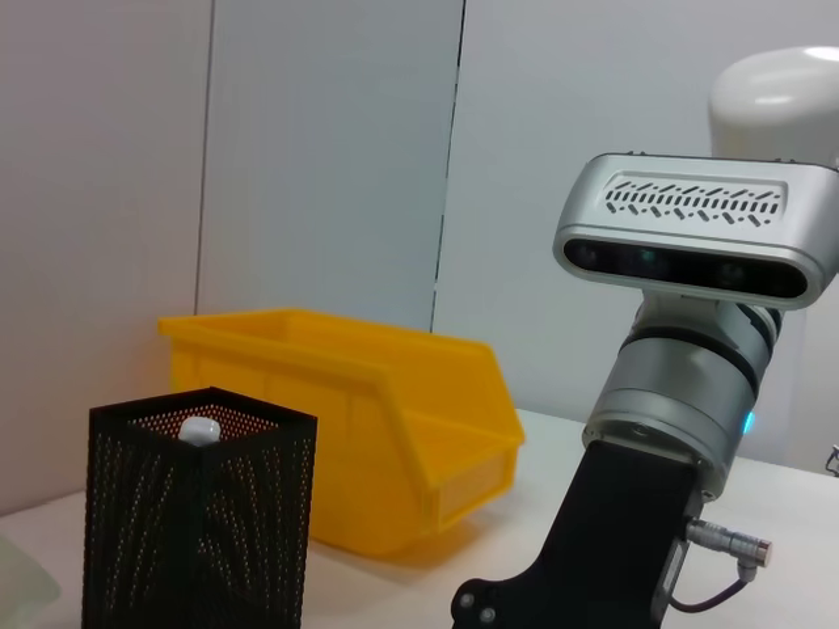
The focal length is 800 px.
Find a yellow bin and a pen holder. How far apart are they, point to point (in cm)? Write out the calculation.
Yellow bin: pixel (426, 393), depth ≈ 58.5 cm
Pen holder: pixel (197, 531), depth ≈ 32.1 cm
Offset in the image plane ≈ 10.1 cm
Depth offset = 58.5 - 32.1 = 26.4 cm
Straight-line distance = sqrt(offset in the image plane^2 + depth offset^2) = sqrt(10.1^2 + 26.4^2) = 28.3 cm
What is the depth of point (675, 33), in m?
0.83
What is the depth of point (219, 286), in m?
0.64
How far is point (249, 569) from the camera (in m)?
0.35
